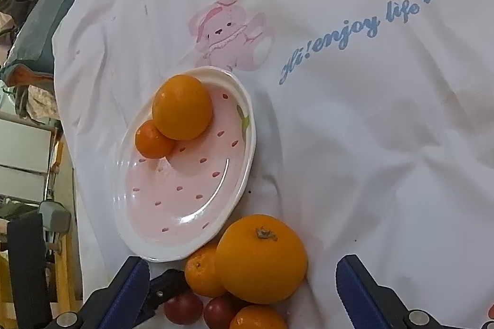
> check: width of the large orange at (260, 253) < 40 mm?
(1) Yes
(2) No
2
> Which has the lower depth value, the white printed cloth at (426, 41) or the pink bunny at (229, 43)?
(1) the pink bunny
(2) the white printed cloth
2
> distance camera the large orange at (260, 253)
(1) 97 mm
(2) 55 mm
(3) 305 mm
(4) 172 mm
4
